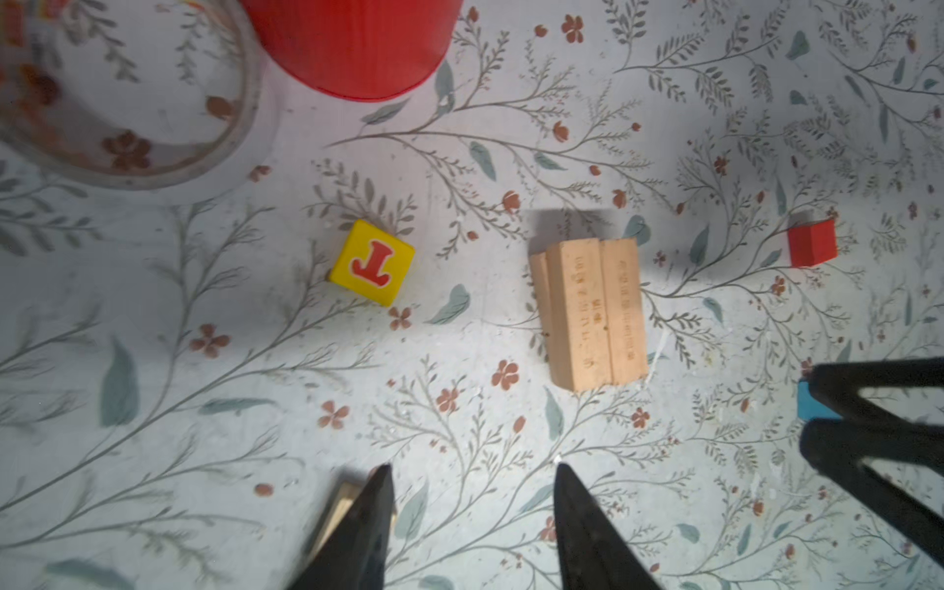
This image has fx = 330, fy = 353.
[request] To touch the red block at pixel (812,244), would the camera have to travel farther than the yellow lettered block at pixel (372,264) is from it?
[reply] yes
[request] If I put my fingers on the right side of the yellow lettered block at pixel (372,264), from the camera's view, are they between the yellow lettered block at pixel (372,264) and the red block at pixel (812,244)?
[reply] yes
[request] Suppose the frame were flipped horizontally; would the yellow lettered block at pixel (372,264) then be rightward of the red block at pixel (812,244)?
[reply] yes
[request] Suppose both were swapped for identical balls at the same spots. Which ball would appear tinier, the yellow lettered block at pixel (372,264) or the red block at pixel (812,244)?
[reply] the red block
